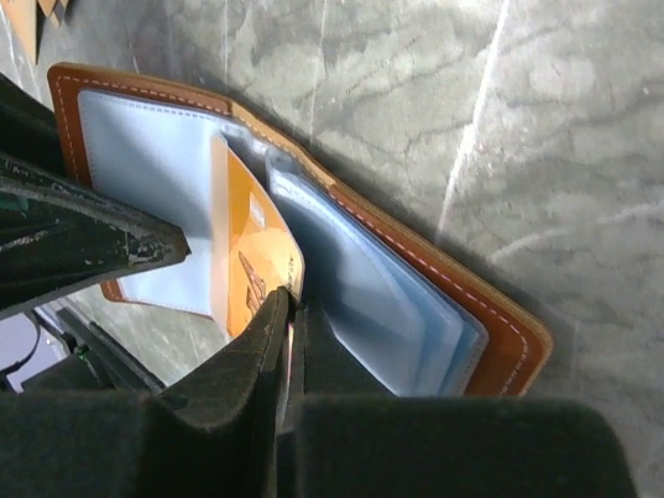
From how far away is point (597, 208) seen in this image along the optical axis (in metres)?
0.09

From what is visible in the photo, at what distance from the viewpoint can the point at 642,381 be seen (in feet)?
0.32

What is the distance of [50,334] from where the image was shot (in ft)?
1.74

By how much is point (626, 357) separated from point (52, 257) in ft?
0.53

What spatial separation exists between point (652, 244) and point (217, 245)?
5.11 inches

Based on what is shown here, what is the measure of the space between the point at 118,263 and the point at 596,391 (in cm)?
14.0

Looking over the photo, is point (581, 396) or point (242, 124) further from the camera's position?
point (242, 124)

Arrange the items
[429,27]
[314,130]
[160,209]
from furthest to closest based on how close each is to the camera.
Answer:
[160,209]
[314,130]
[429,27]

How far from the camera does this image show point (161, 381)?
0.38 metres

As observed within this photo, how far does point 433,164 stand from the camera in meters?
0.11

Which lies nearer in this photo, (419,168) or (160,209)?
(419,168)

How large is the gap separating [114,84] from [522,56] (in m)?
0.12

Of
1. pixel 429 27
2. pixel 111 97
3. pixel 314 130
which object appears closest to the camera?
pixel 429 27

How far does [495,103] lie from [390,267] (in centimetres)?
4.3

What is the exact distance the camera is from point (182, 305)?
0.21m

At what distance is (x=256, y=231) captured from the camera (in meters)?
0.15

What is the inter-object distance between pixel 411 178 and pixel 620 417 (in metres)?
0.06

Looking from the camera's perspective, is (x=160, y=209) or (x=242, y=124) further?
(x=160, y=209)

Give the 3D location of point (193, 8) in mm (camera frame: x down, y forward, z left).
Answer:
(-67, 146, 39)

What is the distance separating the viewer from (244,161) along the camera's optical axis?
0.497 feet

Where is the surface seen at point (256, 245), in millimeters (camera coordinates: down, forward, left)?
(-1, 157, 22)

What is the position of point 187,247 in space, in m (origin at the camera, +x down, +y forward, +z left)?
(0.000, 0.180, 0.049)

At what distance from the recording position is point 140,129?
0.523ft
